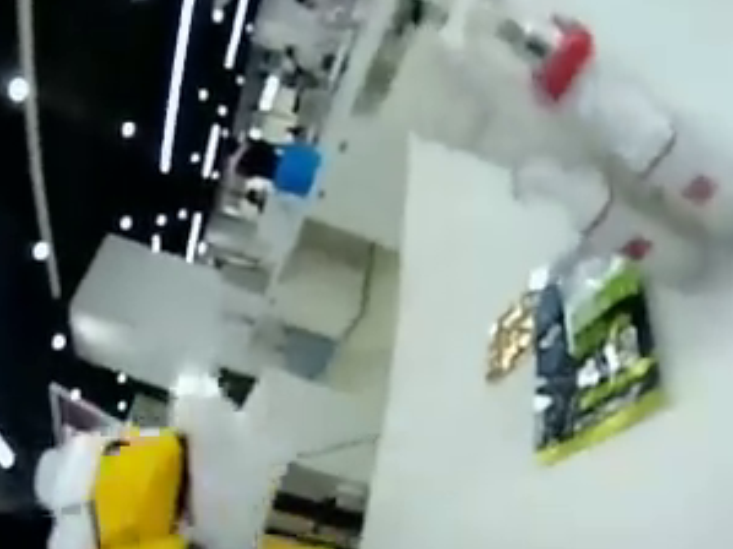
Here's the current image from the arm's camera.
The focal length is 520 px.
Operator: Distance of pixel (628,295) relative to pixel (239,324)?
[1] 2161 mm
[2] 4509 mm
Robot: 2
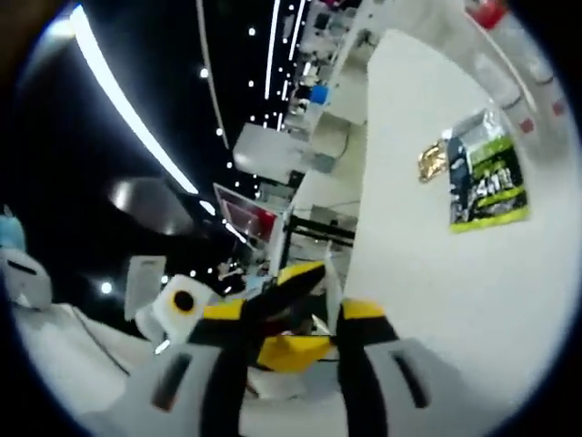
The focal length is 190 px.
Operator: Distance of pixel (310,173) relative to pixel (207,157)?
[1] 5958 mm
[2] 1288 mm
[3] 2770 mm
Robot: 3
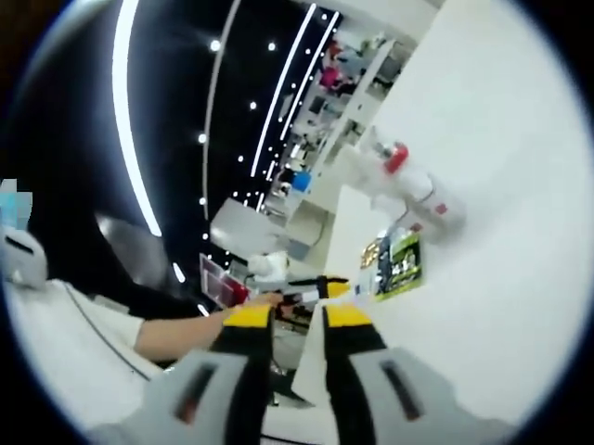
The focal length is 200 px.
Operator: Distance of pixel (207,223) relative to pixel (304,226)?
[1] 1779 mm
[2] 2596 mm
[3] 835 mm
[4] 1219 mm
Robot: 2
